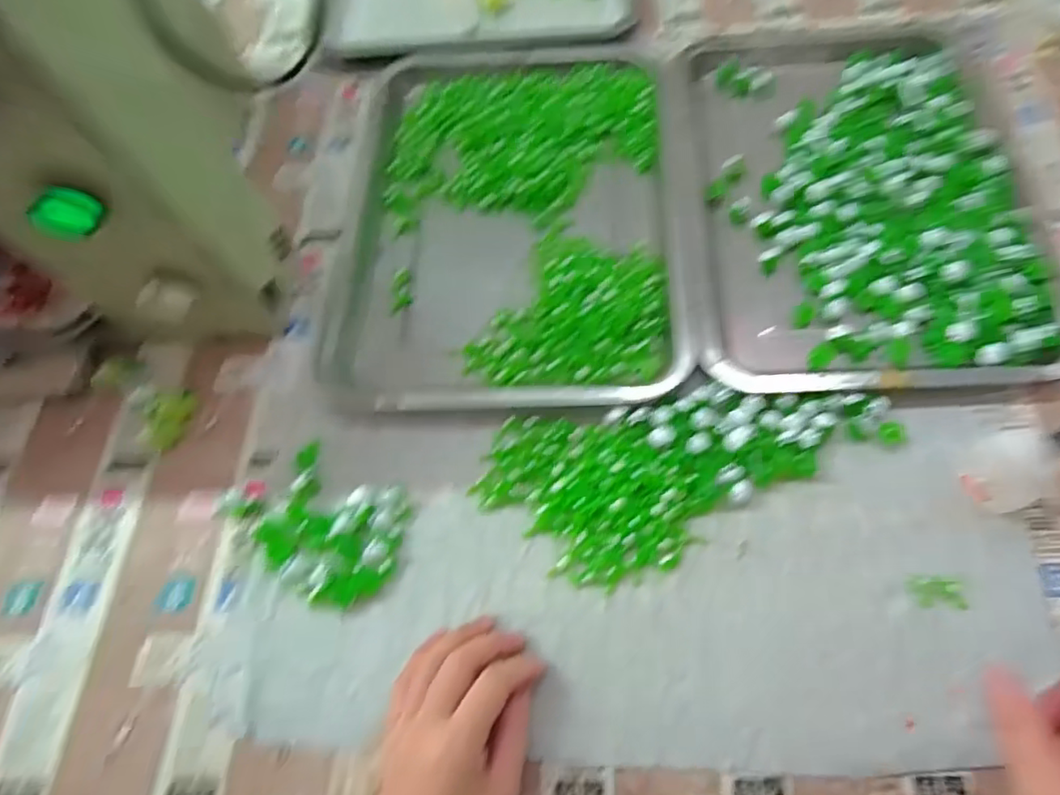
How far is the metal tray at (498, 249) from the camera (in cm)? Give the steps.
Edge pixels: (319, 308), (695, 308)
Physical size: about 29.8 cm
Size in the image = 695 - 319 = 376 px
Focal length: about 610 px
Depth = focal length * physical size / size in the image = 610 * 29.8 / 376 = 48.3 cm
